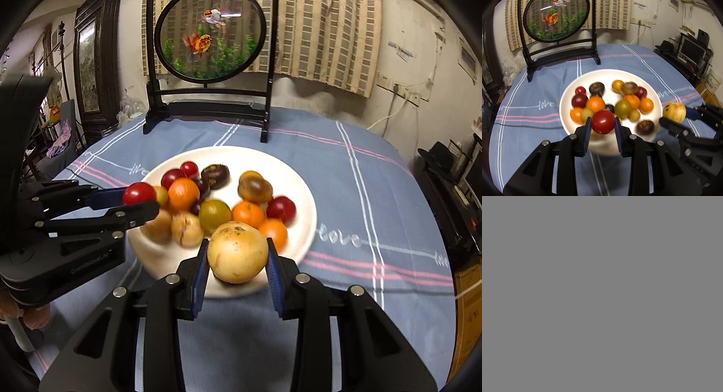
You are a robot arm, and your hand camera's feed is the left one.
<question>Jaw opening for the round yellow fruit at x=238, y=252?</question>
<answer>1.3 in</answer>
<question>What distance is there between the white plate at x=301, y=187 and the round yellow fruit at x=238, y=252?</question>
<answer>7.7 in</answer>
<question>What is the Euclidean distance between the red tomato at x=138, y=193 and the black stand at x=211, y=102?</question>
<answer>16.0 in</answer>
